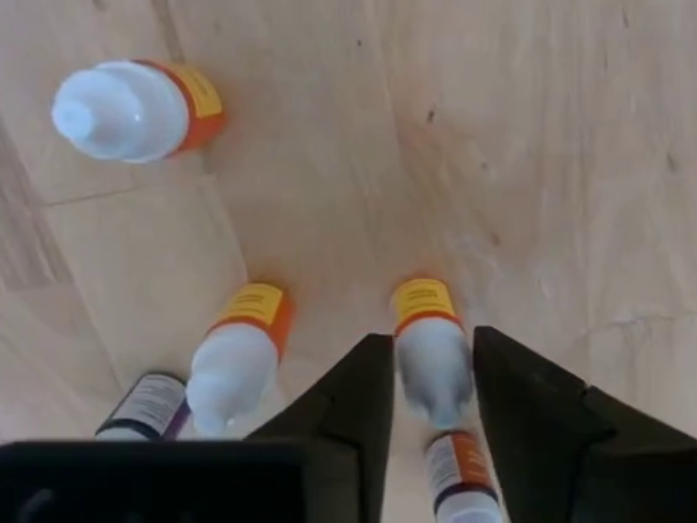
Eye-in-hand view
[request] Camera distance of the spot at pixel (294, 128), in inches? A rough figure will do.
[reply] 5
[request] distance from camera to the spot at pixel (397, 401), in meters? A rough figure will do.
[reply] 0.14
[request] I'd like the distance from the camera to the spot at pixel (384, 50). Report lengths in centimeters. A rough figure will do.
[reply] 11
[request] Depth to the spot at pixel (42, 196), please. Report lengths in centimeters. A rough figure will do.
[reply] 12
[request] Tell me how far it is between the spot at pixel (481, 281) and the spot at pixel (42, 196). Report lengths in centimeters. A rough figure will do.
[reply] 12
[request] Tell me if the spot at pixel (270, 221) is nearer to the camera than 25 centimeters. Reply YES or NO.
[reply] YES
